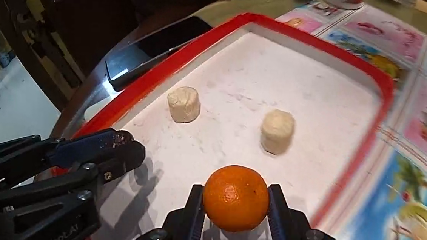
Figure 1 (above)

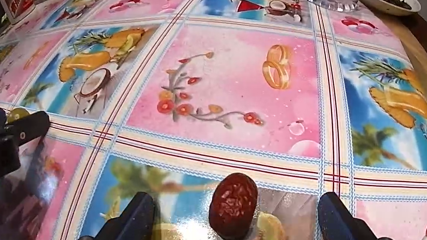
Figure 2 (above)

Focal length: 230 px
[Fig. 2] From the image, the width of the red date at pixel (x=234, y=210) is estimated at 2.1 centimetres.
